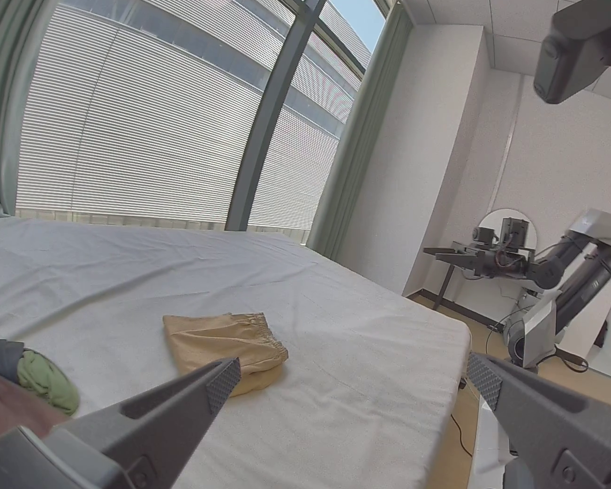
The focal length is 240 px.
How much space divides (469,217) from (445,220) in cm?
30.8

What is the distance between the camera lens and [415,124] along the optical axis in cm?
200.3

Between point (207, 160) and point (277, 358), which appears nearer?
point (277, 358)

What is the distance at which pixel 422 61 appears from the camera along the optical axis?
1922mm

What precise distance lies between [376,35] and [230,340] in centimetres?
288.8

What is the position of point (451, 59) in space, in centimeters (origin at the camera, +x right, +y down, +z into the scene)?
(138.1, -185.6, 174.7)

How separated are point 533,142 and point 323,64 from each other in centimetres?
239.4

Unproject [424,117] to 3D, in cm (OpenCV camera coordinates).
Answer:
(108.9, -121.3, 194.7)

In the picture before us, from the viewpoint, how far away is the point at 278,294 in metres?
0.927

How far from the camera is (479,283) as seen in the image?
2188 mm

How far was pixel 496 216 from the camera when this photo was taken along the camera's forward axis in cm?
208.3

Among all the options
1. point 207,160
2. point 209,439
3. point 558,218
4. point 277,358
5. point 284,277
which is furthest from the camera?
point 558,218

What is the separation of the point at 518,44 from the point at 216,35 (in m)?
2.909

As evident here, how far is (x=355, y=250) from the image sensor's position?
2372 millimetres

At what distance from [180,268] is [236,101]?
1120 millimetres

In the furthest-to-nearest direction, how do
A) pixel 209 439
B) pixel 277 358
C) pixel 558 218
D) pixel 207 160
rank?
pixel 558 218, pixel 207 160, pixel 277 358, pixel 209 439

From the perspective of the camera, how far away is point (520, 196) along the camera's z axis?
194.4 centimetres

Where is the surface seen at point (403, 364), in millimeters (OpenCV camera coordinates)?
(289, 372, 660)

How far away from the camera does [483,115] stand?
2142mm

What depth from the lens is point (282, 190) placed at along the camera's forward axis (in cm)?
187.6

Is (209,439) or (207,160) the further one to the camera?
(207,160)

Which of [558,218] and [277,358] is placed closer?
[277,358]

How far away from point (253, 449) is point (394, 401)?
351 millimetres
